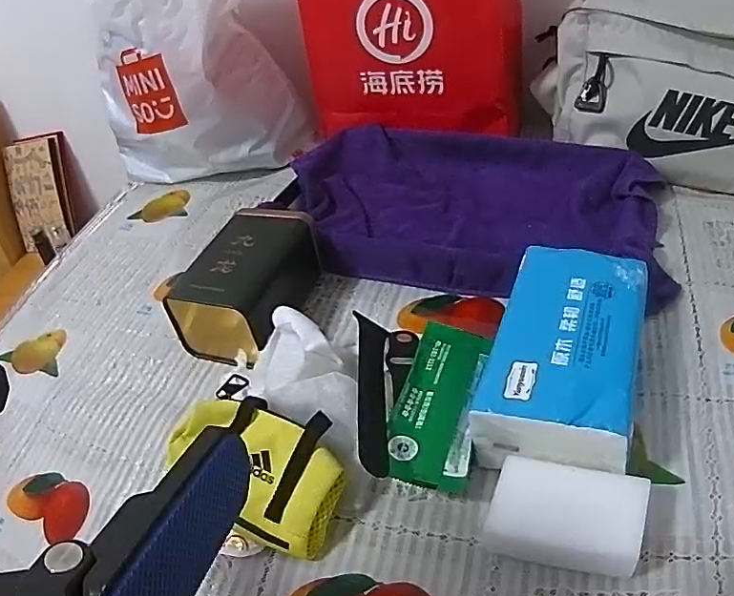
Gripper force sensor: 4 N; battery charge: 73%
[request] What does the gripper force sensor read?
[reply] 4 N
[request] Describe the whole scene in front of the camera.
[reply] A table with a fruit-patterned cover holds a mix of everyday items, including a blue tissue pack, a white block, a green packet, a dark tin-like box and a yellow Adidas pouch. A purple cloth is spread out behind them. At the back stand a white Miniso bag, a red bag with a Hi logo and a light grey Nike bag.
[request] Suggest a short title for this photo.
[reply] Assorted household items on a tabletop
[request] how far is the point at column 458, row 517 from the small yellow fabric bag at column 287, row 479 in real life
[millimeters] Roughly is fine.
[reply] about 99 millimetres
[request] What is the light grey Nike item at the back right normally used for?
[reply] It is a bag, used for carrying belongings.
